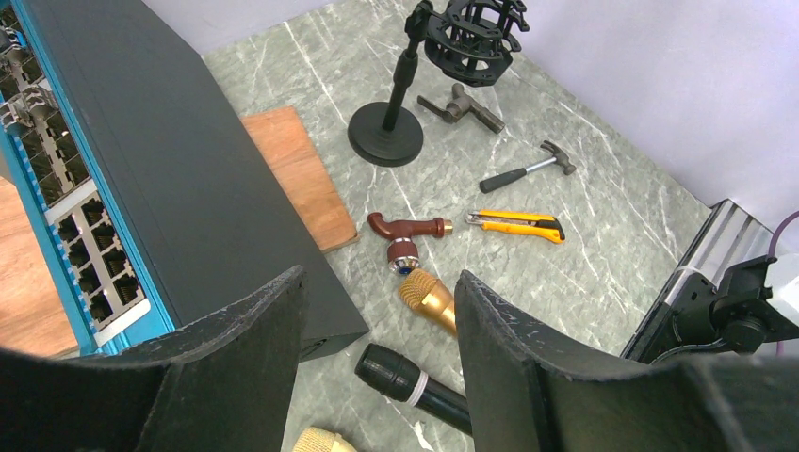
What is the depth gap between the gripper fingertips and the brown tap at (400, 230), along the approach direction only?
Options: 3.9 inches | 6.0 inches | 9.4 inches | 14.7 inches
9.4 inches
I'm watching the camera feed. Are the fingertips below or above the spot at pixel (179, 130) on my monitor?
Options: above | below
below
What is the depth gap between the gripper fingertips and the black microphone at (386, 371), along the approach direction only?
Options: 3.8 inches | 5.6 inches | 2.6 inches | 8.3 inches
2.6 inches
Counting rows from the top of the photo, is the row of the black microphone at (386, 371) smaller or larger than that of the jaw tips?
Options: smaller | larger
larger
